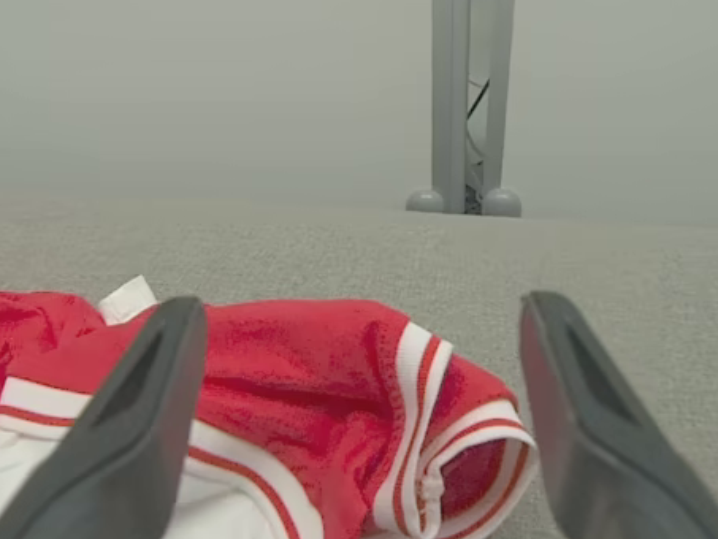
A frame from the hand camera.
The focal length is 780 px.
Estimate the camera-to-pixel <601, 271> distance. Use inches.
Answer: Approx. 16.5in
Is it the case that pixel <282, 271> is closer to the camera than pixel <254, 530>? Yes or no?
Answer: No
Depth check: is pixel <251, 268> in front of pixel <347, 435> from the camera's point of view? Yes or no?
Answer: No
